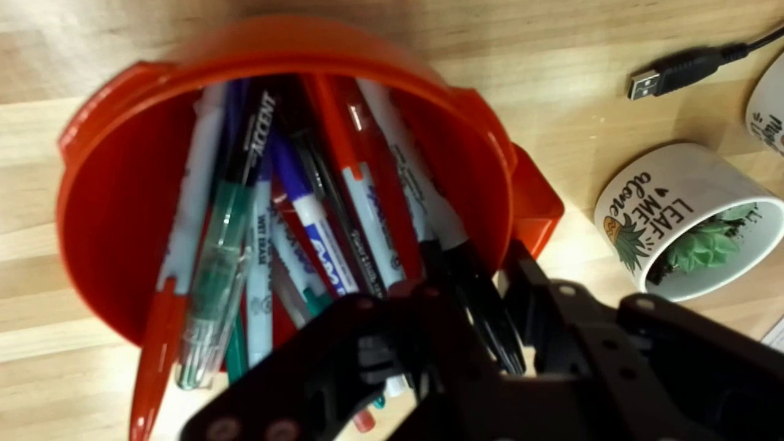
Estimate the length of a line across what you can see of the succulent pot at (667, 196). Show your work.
Physical size ~ 9.2 cm
Edge pixels: (648, 152), (734, 279)
Size in pixels = sqrt((734 - 648)**2 + (279 - 152)**2) = 153 px
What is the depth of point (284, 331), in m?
0.176
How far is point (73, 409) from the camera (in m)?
0.312
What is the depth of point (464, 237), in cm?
15.8
